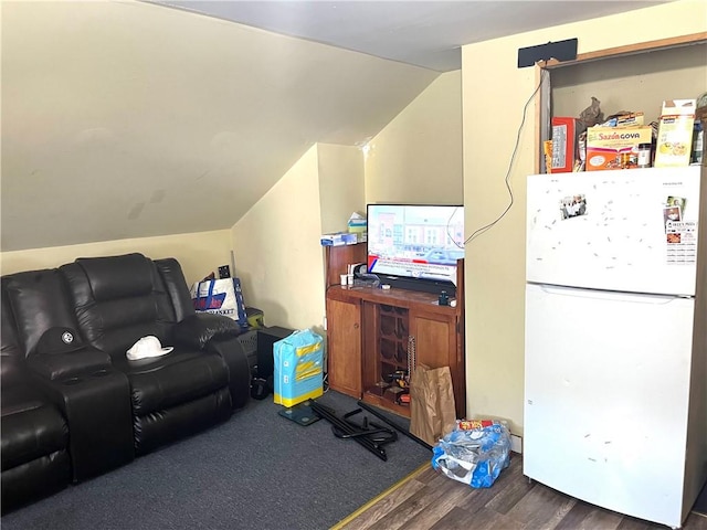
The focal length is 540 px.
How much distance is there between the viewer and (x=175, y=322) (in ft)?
11.7

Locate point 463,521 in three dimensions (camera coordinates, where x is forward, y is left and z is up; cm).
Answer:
(230, -47, -110)

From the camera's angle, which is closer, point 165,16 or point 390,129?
point 165,16

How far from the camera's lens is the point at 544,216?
237cm

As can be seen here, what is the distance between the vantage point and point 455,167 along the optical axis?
3639 mm

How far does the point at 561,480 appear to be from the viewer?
2.43 m

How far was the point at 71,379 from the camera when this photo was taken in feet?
8.89

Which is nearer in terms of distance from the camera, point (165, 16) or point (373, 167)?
point (165, 16)

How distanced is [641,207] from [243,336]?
8.88ft

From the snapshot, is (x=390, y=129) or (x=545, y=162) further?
(x=390, y=129)

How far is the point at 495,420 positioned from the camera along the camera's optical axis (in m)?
2.89

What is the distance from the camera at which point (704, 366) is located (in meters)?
2.30

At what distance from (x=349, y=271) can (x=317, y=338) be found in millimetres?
539

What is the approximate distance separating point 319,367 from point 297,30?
2124 millimetres

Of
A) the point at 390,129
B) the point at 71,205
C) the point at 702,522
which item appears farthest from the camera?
the point at 390,129

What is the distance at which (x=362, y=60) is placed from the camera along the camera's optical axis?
121 inches

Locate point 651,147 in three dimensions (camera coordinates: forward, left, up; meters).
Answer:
(2.21, -1.22, 0.48)

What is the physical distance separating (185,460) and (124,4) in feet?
7.22

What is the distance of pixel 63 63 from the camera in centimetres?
230

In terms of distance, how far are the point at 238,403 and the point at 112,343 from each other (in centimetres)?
84

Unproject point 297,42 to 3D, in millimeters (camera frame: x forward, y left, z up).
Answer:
(2686, 278, 1110)

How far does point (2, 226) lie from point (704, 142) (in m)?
3.56

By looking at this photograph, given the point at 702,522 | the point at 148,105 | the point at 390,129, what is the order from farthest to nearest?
the point at 390,129
the point at 148,105
the point at 702,522
